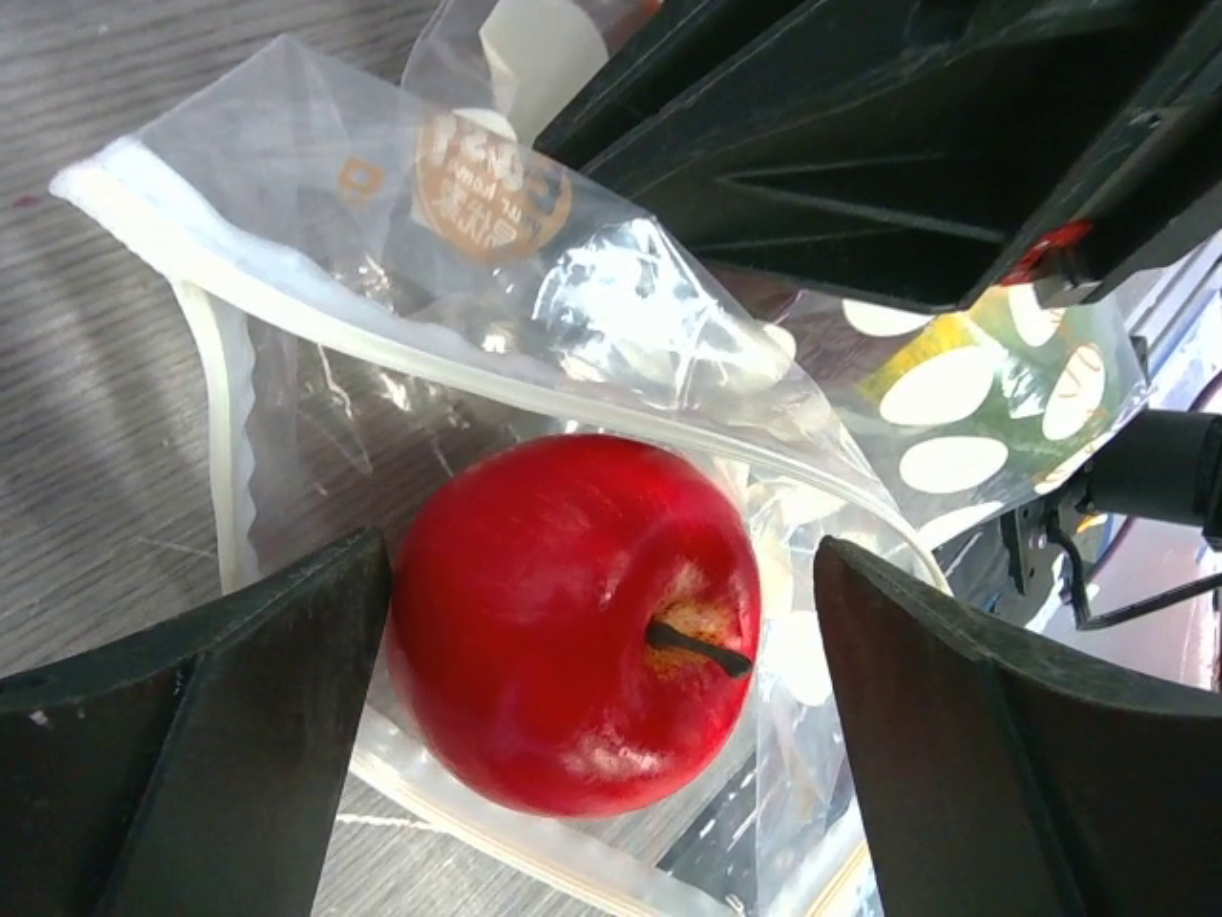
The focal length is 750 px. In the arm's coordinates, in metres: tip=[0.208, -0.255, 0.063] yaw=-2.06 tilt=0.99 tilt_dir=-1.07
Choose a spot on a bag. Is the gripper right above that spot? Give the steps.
Bag: pixel (354, 390)
Where the gripper would land: (600, 547)
Error right in the image ~ -0.030 m
Error up in the image ~ 0.031 m
Image right, in the arm's axes = (cos(yaw), sin(yaw)) = (cos(-2.06), sin(-2.06)) = (-0.470, -0.883)
Image up, in the arm's axes = (-sin(yaw), cos(yaw)) = (0.883, -0.470)
Move = error right * image right + error up * image up = -0.030 * (-0.470, -0.883) + 0.031 * (0.883, -0.470) = (0.041, 0.012) m
Target = tip + move = (0.208, -0.255) + (0.041, 0.012) = (0.249, -0.243) m
Distance to move = sqrt(0.041**2 + 0.012**2) = 0.043 m
Lined up (within 0.02 m)? 0.043 >= 0.02, so no
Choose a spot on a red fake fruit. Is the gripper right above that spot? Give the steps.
Red fake fruit: pixel (575, 635)
Where the gripper would land: (600, 547)
Error right in the image ~ -0.020 m
Error up in the image ~ -0.009 m
Image right, in the arm's axes = (cos(yaw), sin(yaw)) = (cos(-2.06), sin(-2.06)) = (-0.470, -0.883)
Image up, in the arm's axes = (-sin(yaw), cos(yaw)) = (0.883, -0.470)
Move = error right * image right + error up * image up = -0.020 * (-0.470, -0.883) + (-0.009) * (0.883, -0.470) = (0.001, 0.022) m
Target = tip + move = (0.208, -0.255) + (0.001, 0.022) = (0.209, -0.233) m
Distance to move = sqrt(0.001**2 + 0.022**2) = 0.022 m
Lined up (within 0.02 m)? 0.022 >= 0.02, so no
